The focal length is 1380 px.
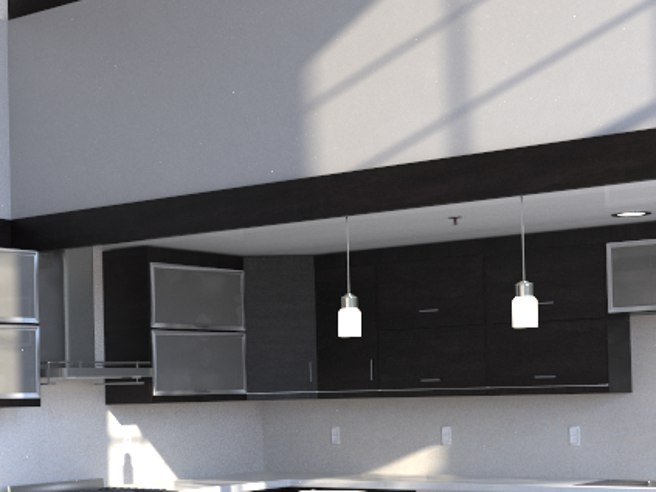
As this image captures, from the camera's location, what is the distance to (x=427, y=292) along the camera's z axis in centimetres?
829

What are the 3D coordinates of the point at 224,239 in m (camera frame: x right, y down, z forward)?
(-0.59, -0.03, 7.78)

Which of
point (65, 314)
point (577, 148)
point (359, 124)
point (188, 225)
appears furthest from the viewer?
point (65, 314)

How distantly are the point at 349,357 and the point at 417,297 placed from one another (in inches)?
23.5

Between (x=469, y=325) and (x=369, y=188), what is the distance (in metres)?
2.17

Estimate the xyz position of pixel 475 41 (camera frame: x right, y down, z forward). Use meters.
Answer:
(0.61, -0.85, 5.98)

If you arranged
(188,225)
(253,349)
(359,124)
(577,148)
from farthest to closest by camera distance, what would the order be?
(253,349)
(188,225)
(359,124)
(577,148)

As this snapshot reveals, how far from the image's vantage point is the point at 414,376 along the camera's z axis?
27.2 feet

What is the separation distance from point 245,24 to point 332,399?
3.13m

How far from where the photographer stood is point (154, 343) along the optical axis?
785cm

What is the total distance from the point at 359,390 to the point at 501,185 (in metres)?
2.94

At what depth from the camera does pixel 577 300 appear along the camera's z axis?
25.5 feet

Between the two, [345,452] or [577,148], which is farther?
[345,452]

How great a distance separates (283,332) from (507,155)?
314 centimetres

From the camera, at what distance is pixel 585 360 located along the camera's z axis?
7.72 m

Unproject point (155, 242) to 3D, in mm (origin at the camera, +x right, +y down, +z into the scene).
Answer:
(-980, -19, 7814)

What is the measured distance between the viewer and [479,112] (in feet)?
19.5

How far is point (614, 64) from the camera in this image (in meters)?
5.64

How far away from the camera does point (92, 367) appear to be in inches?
295

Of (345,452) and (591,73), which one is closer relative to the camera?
(591,73)

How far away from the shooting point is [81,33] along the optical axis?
725 centimetres

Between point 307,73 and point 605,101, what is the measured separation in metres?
1.44

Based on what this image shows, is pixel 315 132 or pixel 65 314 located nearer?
pixel 315 132
